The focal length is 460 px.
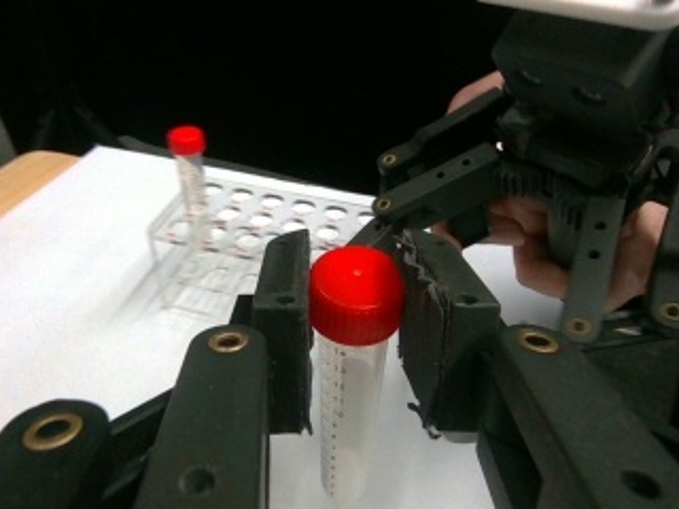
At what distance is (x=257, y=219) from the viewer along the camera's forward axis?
31.9 centimetres

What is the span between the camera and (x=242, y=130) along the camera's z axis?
3.489 ft

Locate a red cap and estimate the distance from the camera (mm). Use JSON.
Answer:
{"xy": [355, 297], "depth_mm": 93}

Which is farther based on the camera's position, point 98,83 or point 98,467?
point 98,83

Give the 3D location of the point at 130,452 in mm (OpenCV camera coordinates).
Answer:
(-29, 27, 62)

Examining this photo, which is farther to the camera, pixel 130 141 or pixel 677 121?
pixel 130 141

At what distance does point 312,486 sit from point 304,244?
0.199 m

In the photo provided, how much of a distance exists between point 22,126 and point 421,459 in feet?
4.840

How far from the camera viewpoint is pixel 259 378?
6.2cm

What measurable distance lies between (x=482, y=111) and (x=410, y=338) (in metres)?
0.125

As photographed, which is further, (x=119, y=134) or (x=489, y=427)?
(x=119, y=134)

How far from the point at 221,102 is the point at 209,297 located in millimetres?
814

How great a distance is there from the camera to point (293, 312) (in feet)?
0.250

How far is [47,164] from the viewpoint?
51.4cm

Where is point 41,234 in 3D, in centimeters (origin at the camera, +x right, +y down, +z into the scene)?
(-26.5, -1.8, 39.2)

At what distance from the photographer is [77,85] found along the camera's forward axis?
4.049 feet

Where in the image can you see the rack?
(266, 227)

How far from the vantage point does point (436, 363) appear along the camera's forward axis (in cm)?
8.0

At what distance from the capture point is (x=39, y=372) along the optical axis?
0.288 metres
